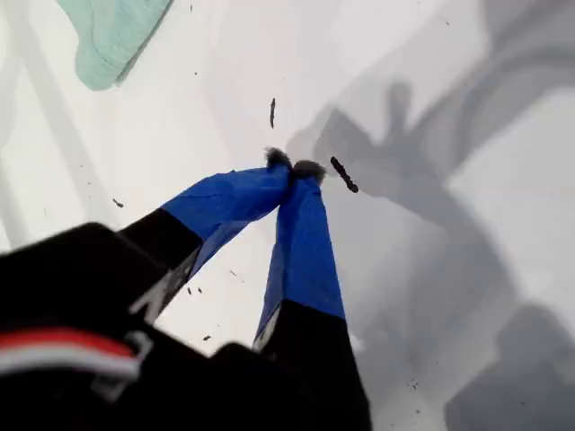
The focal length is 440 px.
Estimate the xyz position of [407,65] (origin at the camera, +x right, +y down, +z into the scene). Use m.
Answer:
(0.040, -0.049, 0.146)

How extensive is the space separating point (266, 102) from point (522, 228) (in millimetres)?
109

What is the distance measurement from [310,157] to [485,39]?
0.08 meters

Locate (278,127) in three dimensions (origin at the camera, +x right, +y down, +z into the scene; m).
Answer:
(-0.002, -0.037, 0.187)

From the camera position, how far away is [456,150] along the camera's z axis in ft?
0.48

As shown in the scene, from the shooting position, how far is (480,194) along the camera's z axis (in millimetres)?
147

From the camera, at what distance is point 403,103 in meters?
0.15

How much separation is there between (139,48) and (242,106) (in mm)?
76

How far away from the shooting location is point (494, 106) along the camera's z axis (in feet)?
0.44

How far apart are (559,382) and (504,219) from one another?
0.06 meters

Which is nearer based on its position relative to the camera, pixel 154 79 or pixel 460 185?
pixel 460 185

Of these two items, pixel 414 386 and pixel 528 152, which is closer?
pixel 528 152

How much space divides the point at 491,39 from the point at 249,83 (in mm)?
97

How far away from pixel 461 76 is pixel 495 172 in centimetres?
3.2

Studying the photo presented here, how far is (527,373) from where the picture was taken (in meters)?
0.16

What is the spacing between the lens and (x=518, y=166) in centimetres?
13.7

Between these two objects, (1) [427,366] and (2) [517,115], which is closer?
(2) [517,115]

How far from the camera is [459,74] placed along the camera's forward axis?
0.14 meters

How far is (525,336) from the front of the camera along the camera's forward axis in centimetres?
15.4

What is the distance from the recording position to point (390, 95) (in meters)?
0.15

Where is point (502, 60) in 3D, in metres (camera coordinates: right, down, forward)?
(0.063, -0.045, 0.130)
